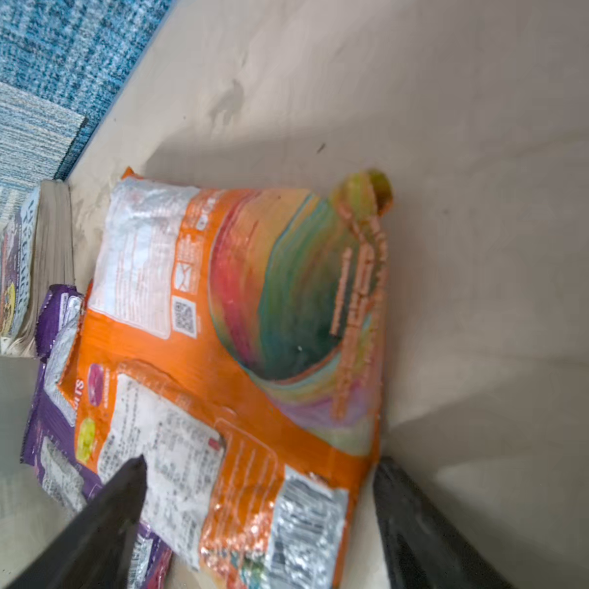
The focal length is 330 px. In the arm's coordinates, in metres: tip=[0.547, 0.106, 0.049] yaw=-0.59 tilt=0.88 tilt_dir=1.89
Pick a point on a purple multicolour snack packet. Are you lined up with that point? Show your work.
Purple multicolour snack packet: pixel (70, 483)
Where the gripper would land if lowered vertically: (262, 476)
Gap right in the picture ≈ -0.143 m
Gap up in the picture ≈ -0.049 m
Picture right, in the arm's axes = (cos(yaw), sin(yaw)) = (cos(-0.59), sin(-0.59)) = (0.831, -0.556)
Picture up, in the arm's axes = (-sin(yaw), cos(yaw)) = (0.556, 0.831)
Move = gap right * picture right + gap up * picture up = -0.143 * (0.831, -0.556) + (-0.049) * (0.556, 0.831) = (-0.146, 0.039) m
Target = tip + move = (0.547, 0.106) + (-0.146, 0.039) = (0.401, 0.145) m
Distance to move = sqrt((-0.146)^2 + 0.039^2) = 0.151 m
Lined up (within 0.02 m)? 0.151 >= 0.02, so no
